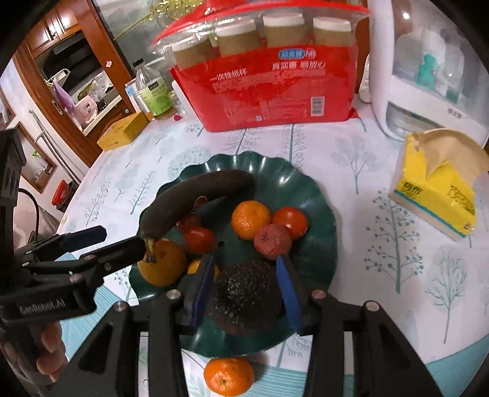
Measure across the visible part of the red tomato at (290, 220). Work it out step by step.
Actual size ≈ 3.4 cm
Endpoints: (278, 210), (305, 232)
Apparent size = √((305 - 278)² + (232 - 210)²) = 35 px
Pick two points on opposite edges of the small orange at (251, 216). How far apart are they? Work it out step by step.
Actual size ≈ 3.9 cm
Endpoints: (235, 232), (263, 205)
Apparent size = √((263 - 235)² + (232 - 205)²) = 39 px
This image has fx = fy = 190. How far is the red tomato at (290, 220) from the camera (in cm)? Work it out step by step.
Distance = focal length · actual size / apparent size = 190 · 3.4 / 35 = 18.5 cm
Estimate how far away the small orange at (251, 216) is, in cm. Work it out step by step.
Distance = focal length · actual size / apparent size = 190 · 3.9 / 39 = 19.0 cm
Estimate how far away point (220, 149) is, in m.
0.302
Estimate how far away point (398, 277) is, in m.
0.138
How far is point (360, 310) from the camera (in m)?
0.064
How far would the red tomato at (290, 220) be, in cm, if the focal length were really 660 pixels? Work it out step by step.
Distance = focal length · actual size / apparent size = 660 · 3.4 / 35 = 64.1 cm
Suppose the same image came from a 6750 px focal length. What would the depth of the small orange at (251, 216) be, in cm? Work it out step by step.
Distance = focal length · actual size / apparent size = 6750 · 3.9 / 39 = 675.0 cm
